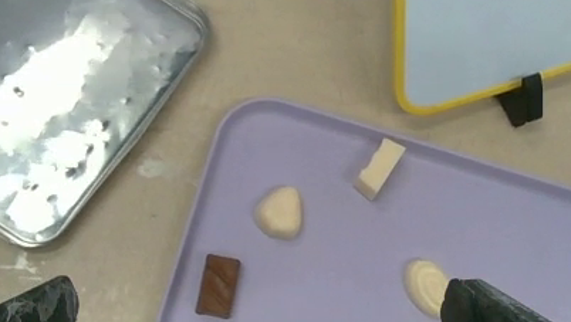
(1) From the camera, how far is the spot at pixel (333, 305)? A rough figure will do. Answer in a sentence.
Solution: The distance from the camera to the spot at pixel (333, 305) comes out to 0.36 m.
(2) How far does the spot at pixel (232, 163) lie from the point of view of this shot? A rough figure will do. Answer in a sentence.
Solution: From where the picture was taken, the spot at pixel (232, 163) is about 0.38 m away.
(3) Compute the depth of the spot at pixel (128, 212) in camera coordinates. A rough figure will do. Answer in a sentence.
Solution: In camera coordinates, the spot at pixel (128, 212) has a depth of 0.37 m.
(4) How far into the scene is the spot at pixel (377, 163), counting from the camera? A rough figure will do. Answer in a sentence.
Solution: The spot at pixel (377, 163) lies at roughly 0.38 m from the camera.
(5) Check: the spot at pixel (567, 282) nearer than 0.2 m to camera?
Solution: no
(6) Tell me how far into the scene the spot at pixel (289, 33) sits, measured from the camera. A rough figure will do. Answer in a sentence.
Solution: Seen from the camera, the spot at pixel (289, 33) lies at a depth of 0.42 m.
(7) Quick one: depth of the spot at pixel (325, 285)? A rough figure will do. Answer in a sentence.
Solution: The z-distance from the camera to the spot at pixel (325, 285) is 0.37 m.
